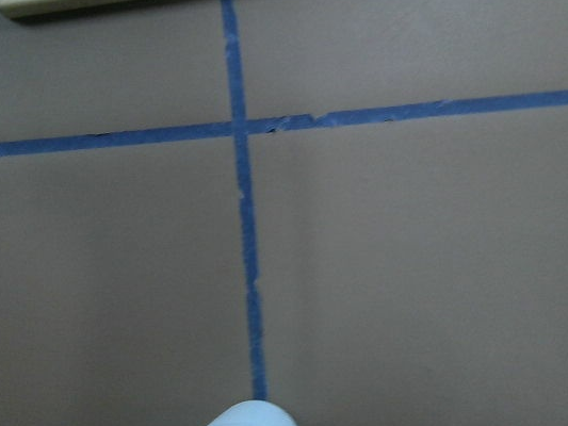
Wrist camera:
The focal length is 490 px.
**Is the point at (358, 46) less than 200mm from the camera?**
no

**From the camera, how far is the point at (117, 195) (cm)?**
33.2cm

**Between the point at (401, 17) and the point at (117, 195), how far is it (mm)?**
222mm

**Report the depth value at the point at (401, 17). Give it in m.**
0.327m

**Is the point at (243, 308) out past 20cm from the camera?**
yes

